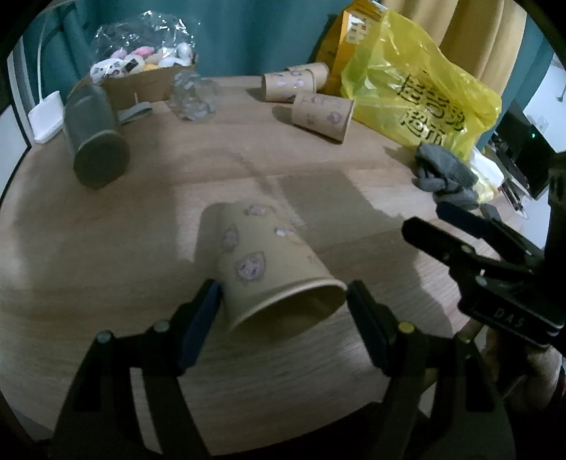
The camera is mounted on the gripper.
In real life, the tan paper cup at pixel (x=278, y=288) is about 94 mm long.
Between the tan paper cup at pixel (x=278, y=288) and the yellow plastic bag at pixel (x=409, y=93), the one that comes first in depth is the tan paper cup.
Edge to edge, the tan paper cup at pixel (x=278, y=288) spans 57 mm.
